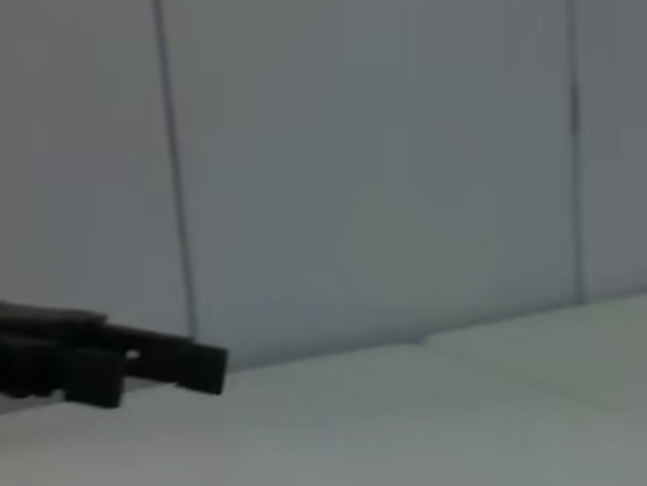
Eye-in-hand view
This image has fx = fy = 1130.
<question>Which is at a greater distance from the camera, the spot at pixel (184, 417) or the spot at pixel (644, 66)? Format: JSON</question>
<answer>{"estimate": "spot at pixel (644, 66)"}</answer>
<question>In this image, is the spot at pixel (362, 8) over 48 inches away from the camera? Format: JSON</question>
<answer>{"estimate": false}</answer>
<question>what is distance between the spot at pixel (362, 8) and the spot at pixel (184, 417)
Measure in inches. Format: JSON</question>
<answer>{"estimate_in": 13.9}</answer>
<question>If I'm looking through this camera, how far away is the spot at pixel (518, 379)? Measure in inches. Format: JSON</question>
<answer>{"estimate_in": 32.8}</answer>
